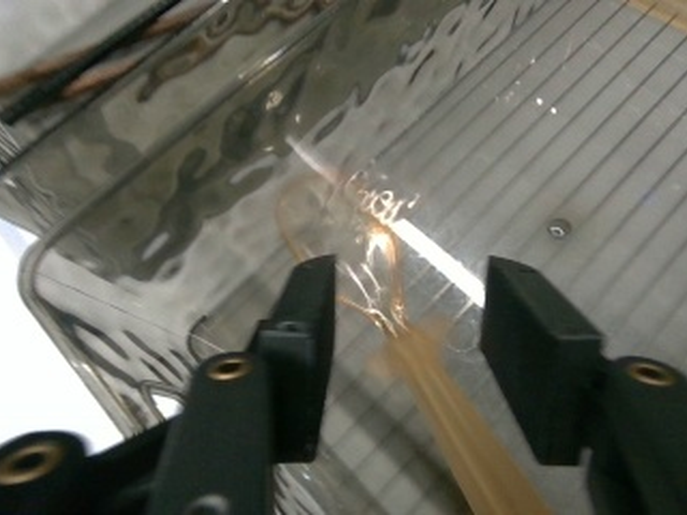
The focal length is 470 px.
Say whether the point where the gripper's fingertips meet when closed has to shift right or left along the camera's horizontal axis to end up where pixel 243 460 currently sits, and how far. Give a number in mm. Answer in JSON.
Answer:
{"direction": "left", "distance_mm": 25}

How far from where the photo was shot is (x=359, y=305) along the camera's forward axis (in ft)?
0.561

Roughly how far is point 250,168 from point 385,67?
59 mm

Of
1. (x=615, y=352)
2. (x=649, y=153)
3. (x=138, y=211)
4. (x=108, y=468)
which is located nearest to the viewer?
(x=108, y=468)

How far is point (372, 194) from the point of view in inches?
7.35

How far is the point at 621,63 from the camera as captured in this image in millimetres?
190

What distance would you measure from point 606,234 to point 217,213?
13.6 centimetres

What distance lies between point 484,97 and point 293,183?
92mm

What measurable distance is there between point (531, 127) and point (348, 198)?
79 millimetres

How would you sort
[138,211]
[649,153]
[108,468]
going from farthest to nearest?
1. [649,153]
2. [138,211]
3. [108,468]

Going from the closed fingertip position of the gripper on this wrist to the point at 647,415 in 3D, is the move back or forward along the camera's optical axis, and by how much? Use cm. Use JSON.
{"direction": "back", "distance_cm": 5.5}

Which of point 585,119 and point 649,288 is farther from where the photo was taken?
point 585,119

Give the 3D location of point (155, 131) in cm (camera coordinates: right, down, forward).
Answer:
(-5.6, -3.8, 14.3)

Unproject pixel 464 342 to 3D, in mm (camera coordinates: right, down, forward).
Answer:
(42, 29, 160)

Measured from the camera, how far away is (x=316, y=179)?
176mm

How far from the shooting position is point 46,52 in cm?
25.2

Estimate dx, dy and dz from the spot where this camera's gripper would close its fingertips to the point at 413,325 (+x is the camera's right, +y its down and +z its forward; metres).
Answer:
(0.011, 0.017, 0.053)

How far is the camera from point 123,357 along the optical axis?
0.385 ft

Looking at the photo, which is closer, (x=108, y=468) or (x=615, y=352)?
(x=108, y=468)

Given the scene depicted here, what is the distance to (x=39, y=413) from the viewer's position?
0.585ft

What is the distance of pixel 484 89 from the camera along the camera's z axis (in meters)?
0.197

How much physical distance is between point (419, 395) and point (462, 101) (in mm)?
122

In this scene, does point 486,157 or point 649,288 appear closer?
point 649,288

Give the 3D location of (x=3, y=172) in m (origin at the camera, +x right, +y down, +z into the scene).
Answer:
(-0.086, -0.022, 0.121)

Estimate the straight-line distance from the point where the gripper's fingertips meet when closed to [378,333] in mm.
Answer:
58

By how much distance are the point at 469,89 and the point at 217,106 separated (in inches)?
4.73

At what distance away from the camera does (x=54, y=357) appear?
0.609 feet
